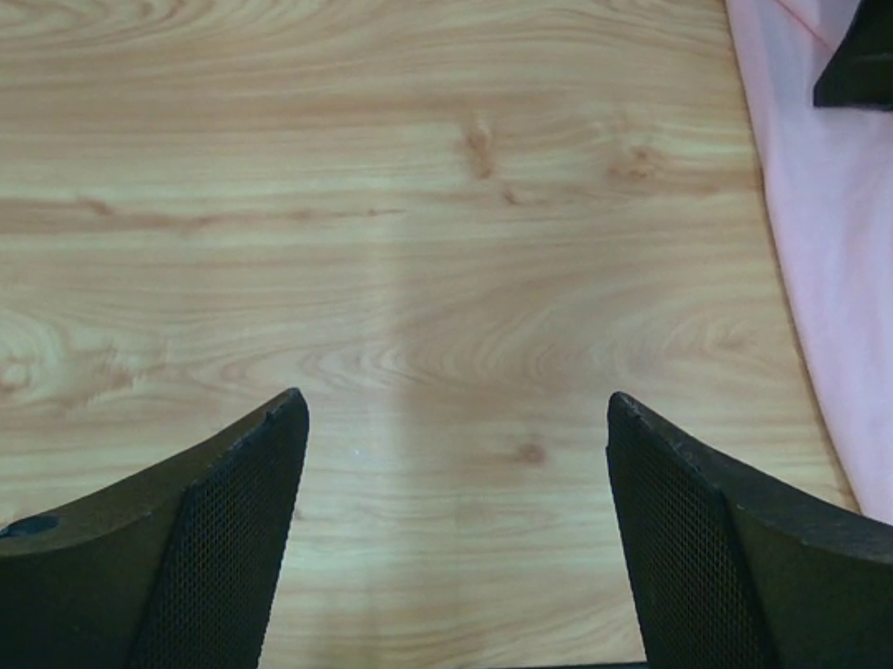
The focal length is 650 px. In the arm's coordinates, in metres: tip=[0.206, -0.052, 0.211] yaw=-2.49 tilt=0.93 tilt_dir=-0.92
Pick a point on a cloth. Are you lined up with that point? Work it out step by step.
Cloth: at (870, 192)
Going straight down, the gripper lands at: (455, 386)
Gap right in the image ≈ 0.234 m
Gap up in the image ≈ 0.111 m
Image right, in the arm's axes = (cos(yaw), sin(yaw)) = (cos(-2.49), sin(-2.49)) = (-0.795, -0.606)
Image up, in the arm's axes = (-sin(yaw), cos(yaw)) = (0.606, -0.795)
Move = gap right × image right + gap up × image up = 0.234 × (-0.795, -0.606) + 0.111 × (0.606, -0.795) = (-0.119, -0.230) m
New position = tip + move = (0.206, -0.052) + (-0.119, -0.230) = (0.087, -0.282) m
Distance to move = √((-0.119)² + (-0.230)²) = 0.259 m
Lined up (within 0.02 m)? 0.259 ≥ 0.02, so no
